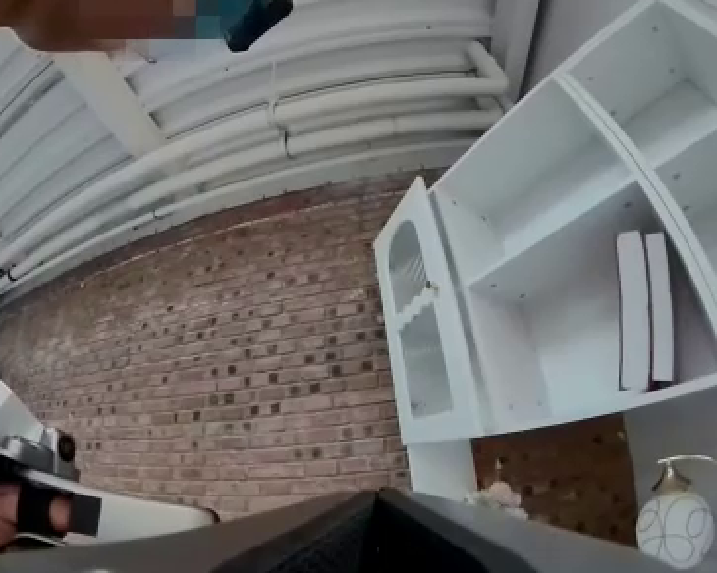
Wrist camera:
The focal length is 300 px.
<question>distance from camera to pixel (x=501, y=167), in inches?</question>
<answer>28.4 inches</answer>
<question>distance from camera to pixel (x=152, y=385), in inches?</question>
<answer>46.5 inches</answer>
<question>distance from camera to pixel (x=578, y=393), in inches?</question>
<answer>21.7 inches</answer>
<question>distance from camera to pixel (x=342, y=175), in inches?</question>
<answer>60.5 inches</answer>
<question>distance from camera to pixel (x=146, y=377), in inches?</question>
<answer>47.5 inches</answer>
